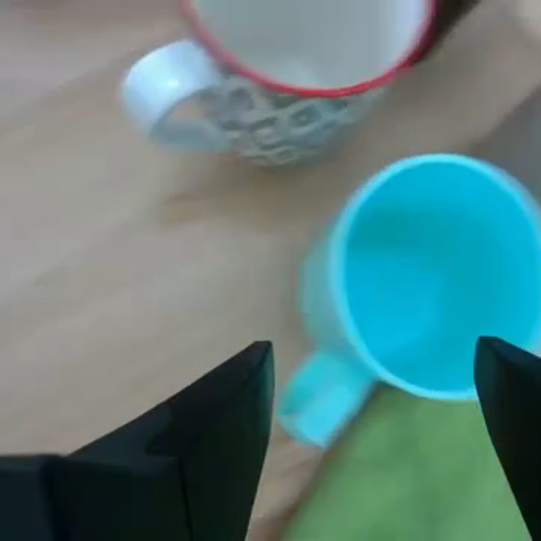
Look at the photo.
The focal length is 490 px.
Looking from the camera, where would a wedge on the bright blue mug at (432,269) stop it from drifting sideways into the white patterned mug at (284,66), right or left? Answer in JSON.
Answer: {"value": "left"}
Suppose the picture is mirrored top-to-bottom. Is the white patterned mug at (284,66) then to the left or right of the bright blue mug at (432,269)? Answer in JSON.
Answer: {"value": "left"}
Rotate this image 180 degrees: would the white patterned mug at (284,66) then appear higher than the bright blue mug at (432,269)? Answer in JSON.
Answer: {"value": "no"}
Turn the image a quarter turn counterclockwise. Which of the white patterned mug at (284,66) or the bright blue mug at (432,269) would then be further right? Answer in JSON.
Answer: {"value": "the bright blue mug"}
